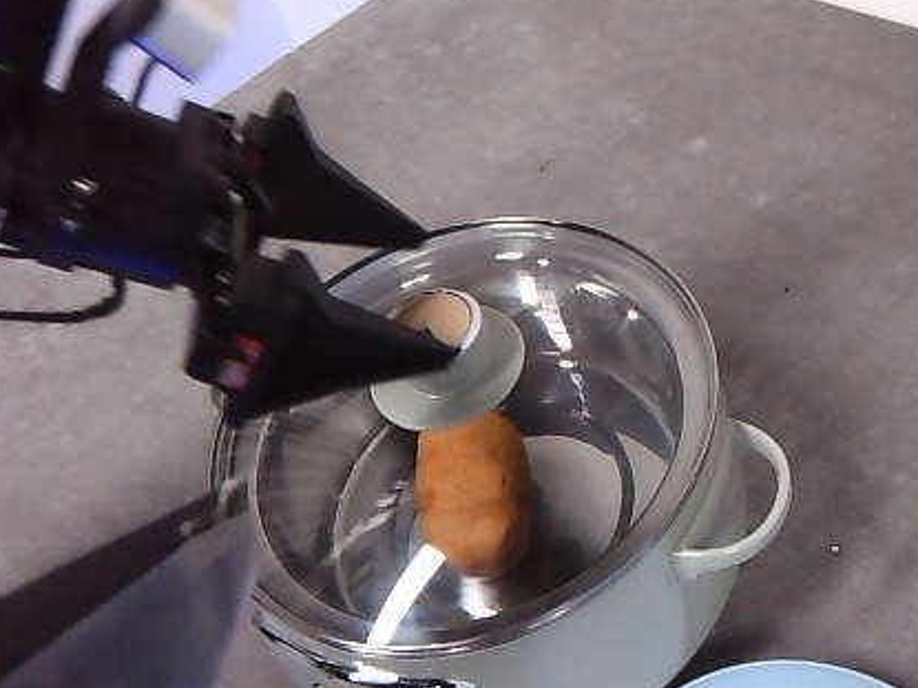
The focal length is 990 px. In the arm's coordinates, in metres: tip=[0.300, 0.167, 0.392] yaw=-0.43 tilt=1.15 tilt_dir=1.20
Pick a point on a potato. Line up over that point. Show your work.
Potato: at (476, 487)
Going straight down, the gripper lands: below the image
Gap right in the image ≈ -0.094 m
Gap up in the image ≈ 0.195 m
Image right, in the arm's axes = (cos(yaw), sin(yaw)) = (cos(-0.43), sin(-0.43)) = (0.909, -0.417)
Image up, in the arm's axes = (-sin(yaw), cos(yaw)) = (0.417, 0.909)
Move = gap right × image right + gap up × image up = -0.094 × (0.909, -0.417) + 0.195 × (0.417, 0.909) = (-0.004, 0.216) m
Goal = tip + move = (0.300, 0.167) + (-0.004, 0.216) = (0.296, 0.383) m
Distance to move = √((-0.004)² + 0.216²) = 0.216 m
Lined up before the move (within 0.02 m)? 0.216 ≥ 0.02, so no
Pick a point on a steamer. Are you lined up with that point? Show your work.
Steamer: at (549, 631)
Going straight down, the gripper lands: below the image
Gap right in the image ≈ -0.053 m
Gap up in the image ≈ 0.115 m
Image right, in the arm's axes = (cos(yaw), sin(yaw)) = (cos(-0.43), sin(-0.43)) = (0.909, -0.417)
Image up, in the arm's axes = (-sin(yaw), cos(yaw)) = (0.417, 0.909)
Move = gap right × image right + gap up × image up = -0.053 × (0.909, -0.417) + 0.115 × (0.417, 0.909) = (0.000, 0.127) m
Goal = tip + move = (0.300, 0.167) + (0.000, 0.127) = (0.300, 0.294) m
Distance to move = √(0.000² + 0.127²) = 0.127 m
Lined up (within 0.02 m)? 0.127 ≥ 0.02, so no
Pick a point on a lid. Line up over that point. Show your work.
Lid: at (591, 346)
Going straight down, the gripper lands: below the image
Gap right in the image ≈ -0.043 m
Gap up in the image ≈ 0.291 m
Image right, in the arm's axes = (cos(yaw), sin(yaw)) = (cos(-0.43), sin(-0.43)) = (0.909, -0.417)
Image up, in the arm's axes = (-sin(yaw), cos(yaw)) = (0.417, 0.909)
Move = gap right × image right + gap up × image up = -0.043 × (0.909, -0.417) + 0.291 × (0.417, 0.909) = (0.082, 0.282) m
Goal = tip + move = (0.300, 0.167) + (0.082, 0.282) = (0.382, 0.449) m
Distance to move = √(0.082² + 0.282²) = 0.294 m
Lined up before the move (within 0.02 m)? 0.294 ≥ 0.02, so no
